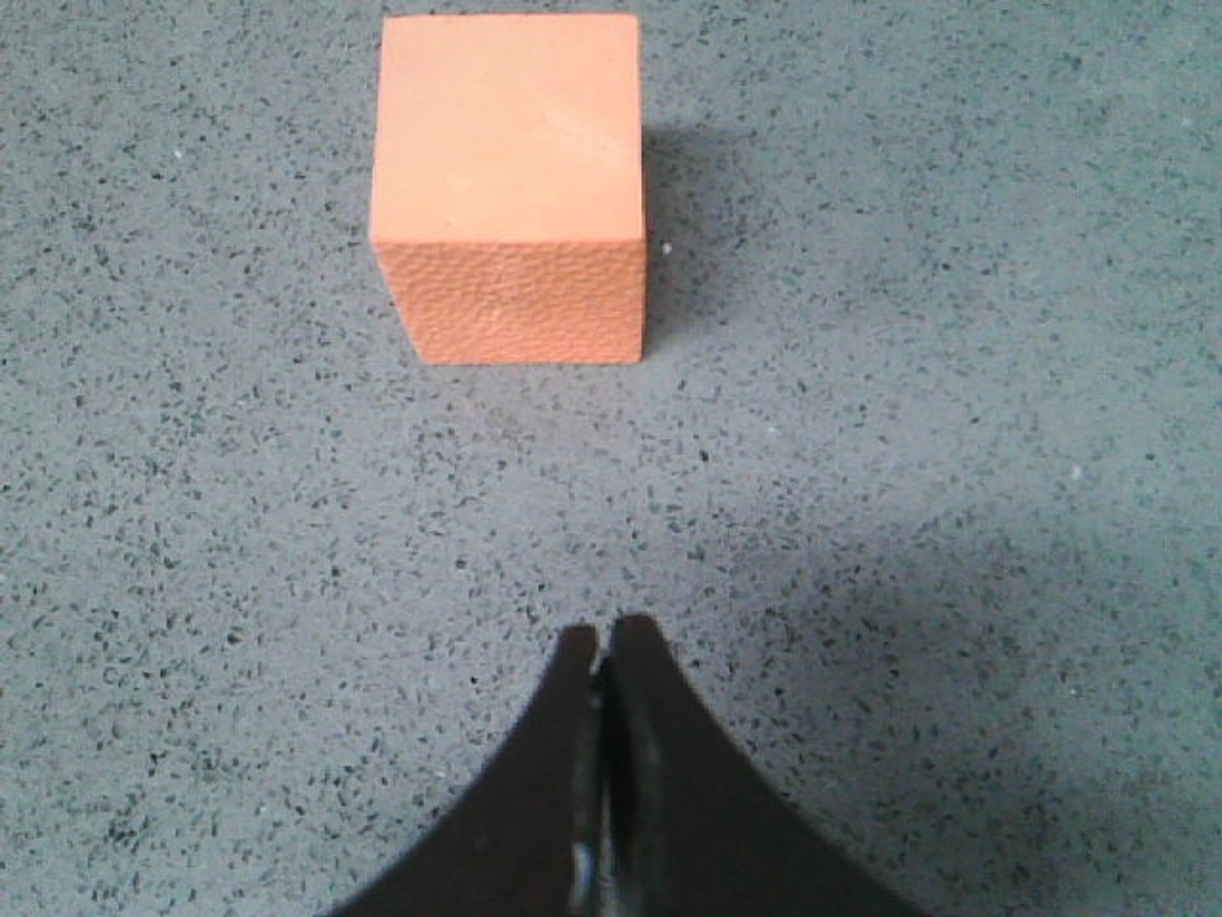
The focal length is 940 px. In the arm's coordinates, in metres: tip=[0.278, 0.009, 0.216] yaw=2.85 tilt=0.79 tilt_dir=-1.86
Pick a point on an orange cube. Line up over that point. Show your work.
Orange cube: at (506, 211)
Where the gripper would land: (630, 775)
Offset right in the picture ≈ -0.024 m
Offset up in the picture ≈ 0.109 m
Picture right, in the arm's axes = (cos(yaw), sin(yaw)) = (cos(2.85), sin(2.85)) = (-0.958, 0.287)
Picture up, in the arm's axes = (-sin(yaw), cos(yaw)) = (-0.287, -0.958)
Move = offset right · picture right + offset up · picture up = -0.024 · (-0.958, 0.287) + 0.109 · (-0.287, -0.958) = (-0.008, -0.111) m
Target = tip + move = (0.278, 0.009) + (-0.008, -0.111) = (0.270, -0.102) m
Length of the move = √((-0.008)² + (-0.111)²) = 0.111 m
Already lined up (within 0.02 m)? 0.111 ≥ 0.02, so no
